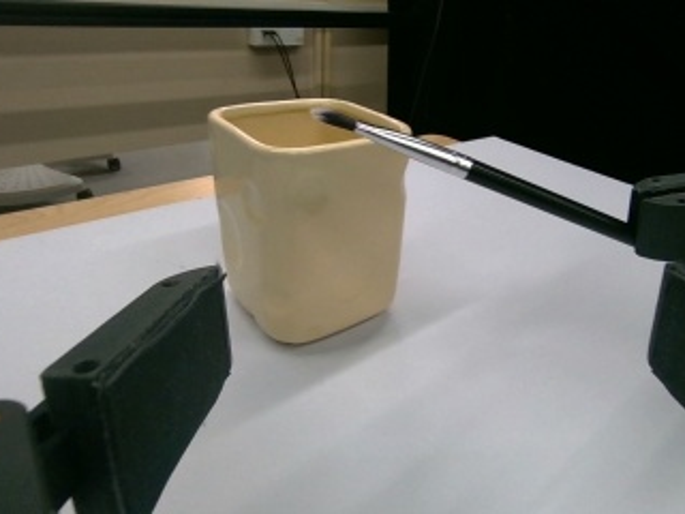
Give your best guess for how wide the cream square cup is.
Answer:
About 94 millimetres.
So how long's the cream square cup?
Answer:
About 135 millimetres.
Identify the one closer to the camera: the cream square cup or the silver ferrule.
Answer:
The silver ferrule.
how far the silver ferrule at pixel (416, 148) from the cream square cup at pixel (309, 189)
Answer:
About 63 millimetres.
